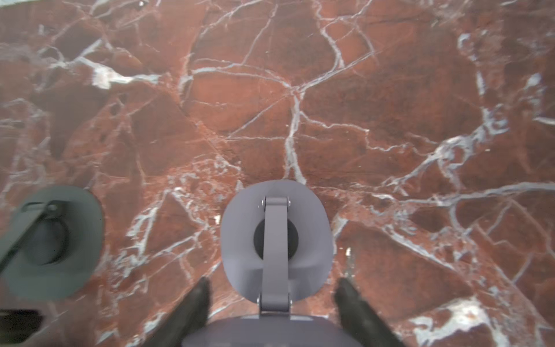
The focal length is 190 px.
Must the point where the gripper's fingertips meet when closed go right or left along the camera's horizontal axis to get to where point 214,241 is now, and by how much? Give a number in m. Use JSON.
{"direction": "left", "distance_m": 0.042}

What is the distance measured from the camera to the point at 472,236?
0.143 meters

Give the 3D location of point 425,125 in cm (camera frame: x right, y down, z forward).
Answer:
(12.7, -3.8, 16.0)

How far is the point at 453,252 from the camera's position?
142 mm

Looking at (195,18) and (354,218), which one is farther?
(195,18)

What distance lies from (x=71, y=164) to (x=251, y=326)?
201 millimetres

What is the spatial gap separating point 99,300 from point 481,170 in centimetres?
30.7

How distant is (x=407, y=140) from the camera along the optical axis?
0.158m

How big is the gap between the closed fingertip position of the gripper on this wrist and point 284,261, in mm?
26

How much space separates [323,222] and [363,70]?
0.129 m

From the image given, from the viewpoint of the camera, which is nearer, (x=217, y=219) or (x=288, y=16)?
(x=217, y=219)

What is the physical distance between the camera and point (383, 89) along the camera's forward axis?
167mm

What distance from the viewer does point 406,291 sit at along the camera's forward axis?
139mm

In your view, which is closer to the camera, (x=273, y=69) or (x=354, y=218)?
(x=354, y=218)

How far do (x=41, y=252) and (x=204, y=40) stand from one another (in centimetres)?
21.0

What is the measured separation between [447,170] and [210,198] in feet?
0.617

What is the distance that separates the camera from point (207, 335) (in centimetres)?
7.0

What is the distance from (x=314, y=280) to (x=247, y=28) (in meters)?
0.213

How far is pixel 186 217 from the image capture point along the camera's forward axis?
15.6 cm

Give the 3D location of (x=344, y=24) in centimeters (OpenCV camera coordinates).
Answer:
(6.9, -13.0, 18.0)

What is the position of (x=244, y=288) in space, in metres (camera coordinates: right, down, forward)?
(-0.018, 0.077, 0.143)

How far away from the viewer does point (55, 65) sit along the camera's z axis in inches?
7.37

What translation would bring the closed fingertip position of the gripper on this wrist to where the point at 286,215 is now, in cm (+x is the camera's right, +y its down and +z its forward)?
(1.2, -2.4, 4.2)

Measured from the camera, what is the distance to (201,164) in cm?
16.3

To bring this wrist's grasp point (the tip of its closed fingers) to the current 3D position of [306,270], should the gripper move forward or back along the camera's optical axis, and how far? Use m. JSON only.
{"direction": "forward", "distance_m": 0.049}
